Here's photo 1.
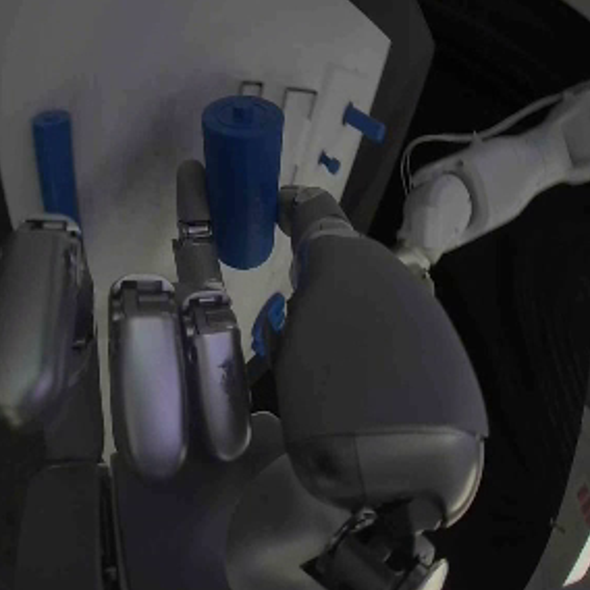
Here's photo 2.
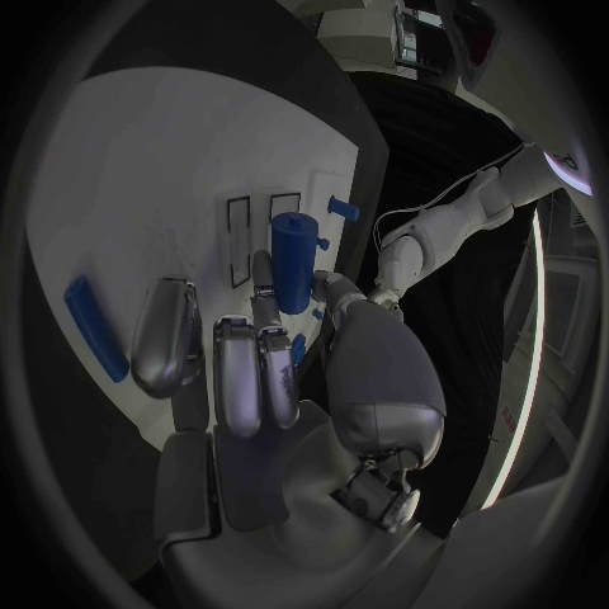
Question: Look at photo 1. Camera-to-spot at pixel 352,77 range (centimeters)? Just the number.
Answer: 24.4

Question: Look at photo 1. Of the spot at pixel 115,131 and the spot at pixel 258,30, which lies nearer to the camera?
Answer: spot at pixel 115,131

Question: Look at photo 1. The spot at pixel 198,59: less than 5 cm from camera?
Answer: no

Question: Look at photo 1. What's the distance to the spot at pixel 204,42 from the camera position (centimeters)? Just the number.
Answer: 10.7

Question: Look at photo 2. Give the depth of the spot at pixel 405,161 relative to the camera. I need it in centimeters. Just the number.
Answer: 91.6

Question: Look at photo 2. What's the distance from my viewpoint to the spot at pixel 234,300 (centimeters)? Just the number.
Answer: 15.1

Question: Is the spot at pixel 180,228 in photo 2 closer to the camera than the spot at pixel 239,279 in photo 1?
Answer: yes

